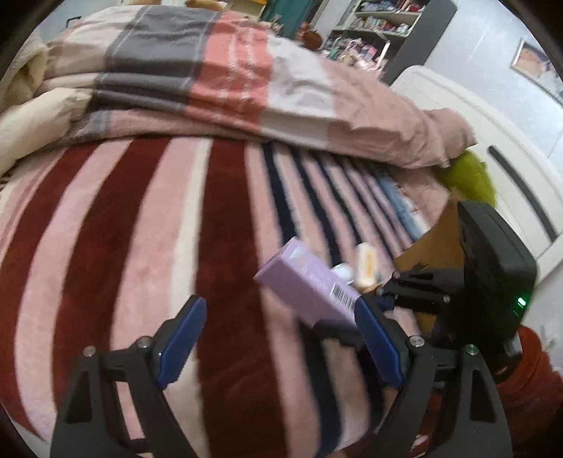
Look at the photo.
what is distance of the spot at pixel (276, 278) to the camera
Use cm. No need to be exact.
16 centimetres
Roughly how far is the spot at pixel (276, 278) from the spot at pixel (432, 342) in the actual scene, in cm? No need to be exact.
13 centimetres
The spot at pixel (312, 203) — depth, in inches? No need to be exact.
15 inches
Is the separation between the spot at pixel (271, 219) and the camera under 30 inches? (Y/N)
Y
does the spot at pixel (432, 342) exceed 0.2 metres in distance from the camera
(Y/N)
N
